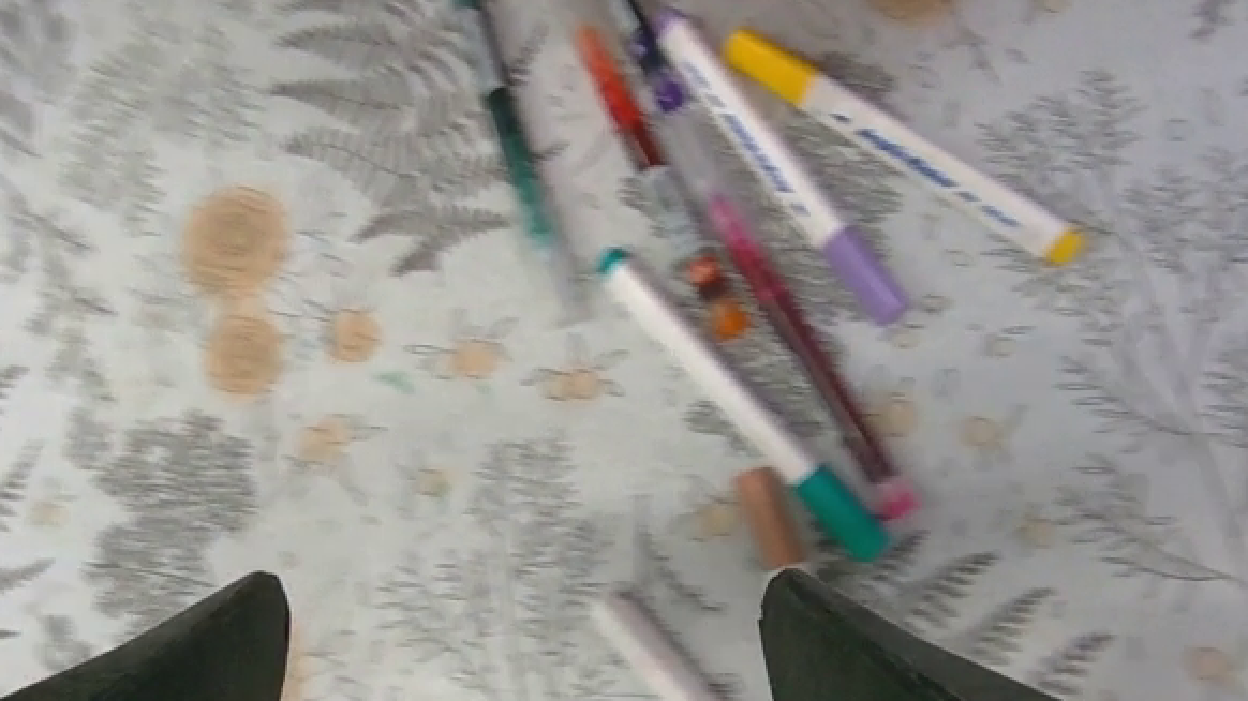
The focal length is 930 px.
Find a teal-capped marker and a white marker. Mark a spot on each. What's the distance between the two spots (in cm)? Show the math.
Teal-capped marker: at (850, 526), depth ≈ 27.0 cm
White marker: at (1021, 221), depth ≈ 27.3 cm
Difference across the image ≈ 10.4 cm
Depth difference = 27.3 - 27.0 = 0.3 cm
Distance = √(difference across the image² + depth difference²) = √(10.4² + 0.3²) = 10.4 cm
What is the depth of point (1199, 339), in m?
0.267
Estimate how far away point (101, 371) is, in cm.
33.0
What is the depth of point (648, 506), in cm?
29.0
